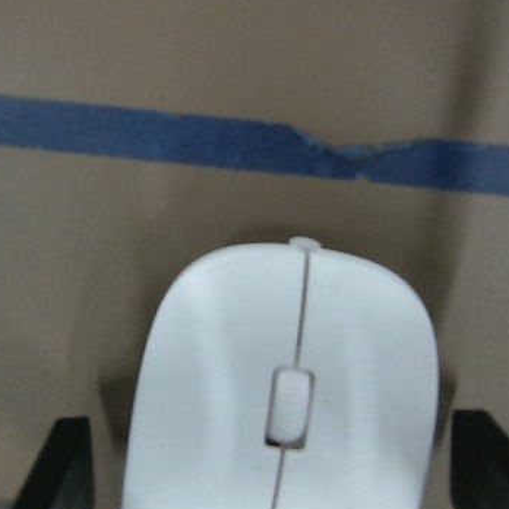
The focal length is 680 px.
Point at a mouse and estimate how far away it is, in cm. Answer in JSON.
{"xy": [284, 414], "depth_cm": 12.7}
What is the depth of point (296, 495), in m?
0.13
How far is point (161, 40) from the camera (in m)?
0.12
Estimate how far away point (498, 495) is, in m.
0.12
